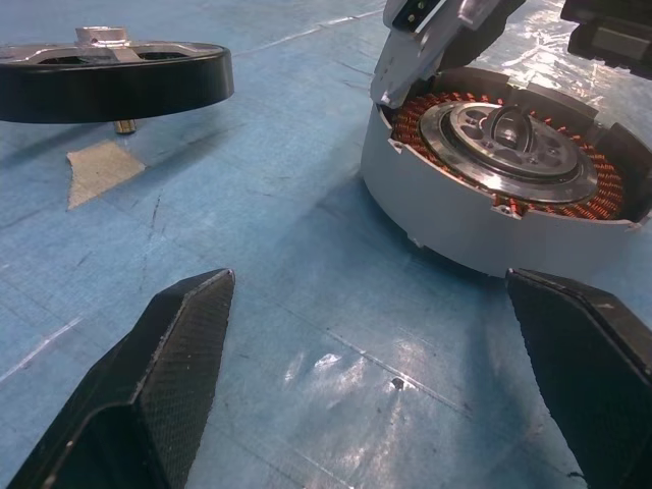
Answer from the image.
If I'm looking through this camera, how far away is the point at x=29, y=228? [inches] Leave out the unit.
4.4
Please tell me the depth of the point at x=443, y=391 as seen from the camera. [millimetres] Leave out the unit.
96
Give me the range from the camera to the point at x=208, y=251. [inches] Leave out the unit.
4.5
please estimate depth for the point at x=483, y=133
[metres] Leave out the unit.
0.127
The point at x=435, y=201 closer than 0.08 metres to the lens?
no
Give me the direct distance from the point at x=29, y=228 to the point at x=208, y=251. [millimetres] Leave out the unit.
50
